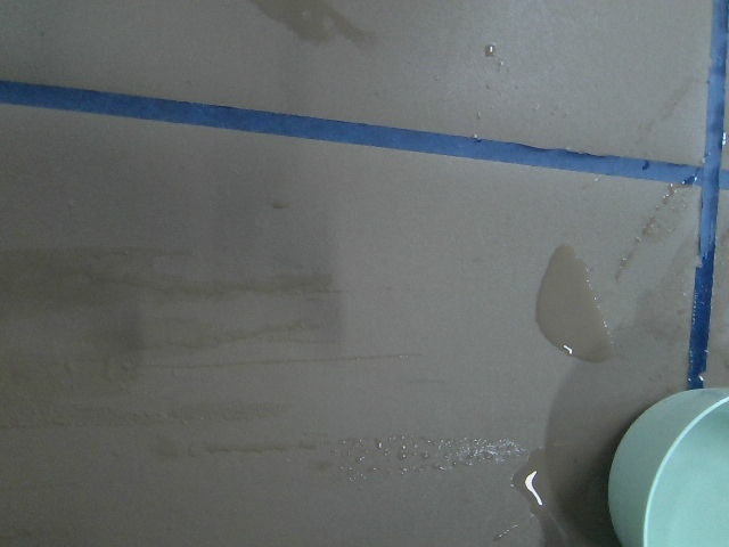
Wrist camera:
What's the z-distance of pixel x=554, y=88 from the camera? In inches, please. Answer in JSON.
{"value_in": 10.2}
Please verify whether the lens is less than 5 inches from pixel x=440, y=39. Answer in JSON.
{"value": false}
What depth does the camera see pixel x=566, y=271 at? In inches, please. Answer in JSON.
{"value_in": 10.2}
Give me the range from the camera to pixel x=608, y=383. In inches, please. Answer in JSON.
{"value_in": 10.3}
what is distance of pixel x=384, y=158 to the camera
In inches, please. Answer in JSON.
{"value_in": 9.7}
